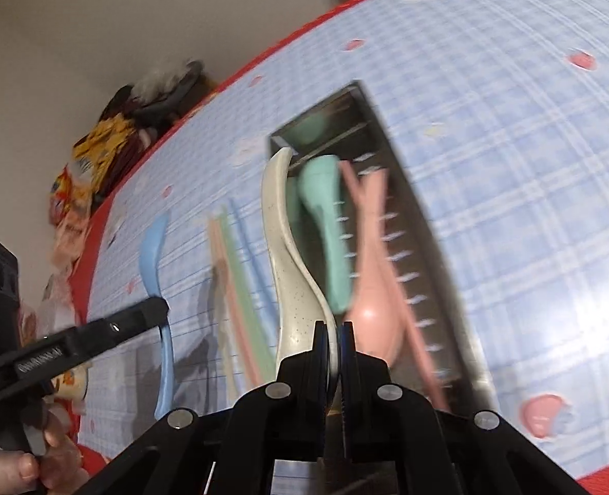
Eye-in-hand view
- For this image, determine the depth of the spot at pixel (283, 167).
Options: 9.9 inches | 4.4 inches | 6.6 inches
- 6.6 inches
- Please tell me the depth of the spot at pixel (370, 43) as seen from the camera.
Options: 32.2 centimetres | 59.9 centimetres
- 32.2 centimetres
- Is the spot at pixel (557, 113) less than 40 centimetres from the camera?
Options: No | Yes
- Yes
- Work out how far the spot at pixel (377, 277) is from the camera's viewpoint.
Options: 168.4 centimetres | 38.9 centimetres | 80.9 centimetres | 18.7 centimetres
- 18.7 centimetres
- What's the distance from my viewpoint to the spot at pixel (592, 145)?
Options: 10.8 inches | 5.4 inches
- 5.4 inches
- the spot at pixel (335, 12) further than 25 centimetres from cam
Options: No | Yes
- Yes
